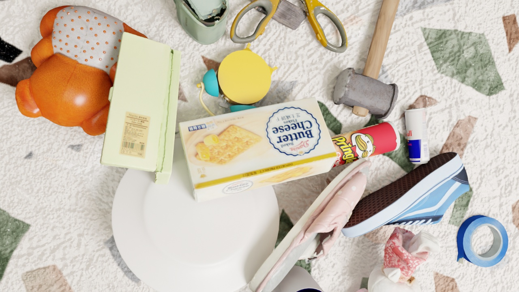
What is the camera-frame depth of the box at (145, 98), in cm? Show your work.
Edge pixels: (152, 40), (135, 169)
Actual size across the view ~ 17.6 cm
Size in the image = sqrt((152 - 135)**2 + (169 - 40)**2) = 130 px
Focal length ~ 370 px
Distance from the camera = focal length * actual size / size in the image = 370 * 17.6 / 130 = 50.1 cm
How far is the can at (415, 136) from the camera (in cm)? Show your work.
Edge pixels: (415, 108), (419, 164)
Actual size across the view ~ 9.6 cm
Size in the image = sqrt((419 - 415)**2 + (164 - 108)**2) = 56 px
Distance from the camera = focal length * actual size / size in the image = 370 * 9.6 / 56 = 63.4 cm
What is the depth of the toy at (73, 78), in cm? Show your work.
Edge pixels: (102, 11), (53, 122)
Actual size across the view ~ 17.3 cm
Size in the image = sqrt((102 - 53)**2 + (122 - 11)**2) = 121 px
Distance from the camera = focal length * actual size / size in the image = 370 * 17.3 / 121 = 52.9 cm
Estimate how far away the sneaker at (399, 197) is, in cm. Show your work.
Edge pixels: (343, 235), (464, 166)
Actual size across the view ~ 23.0 cm
Size in the image = sqrt((464 - 343)**2 + (235 - 166)**2) = 139 px
Distance from the camera = focal length * actual size / size in the image = 370 * 23.0 / 139 = 61.2 cm
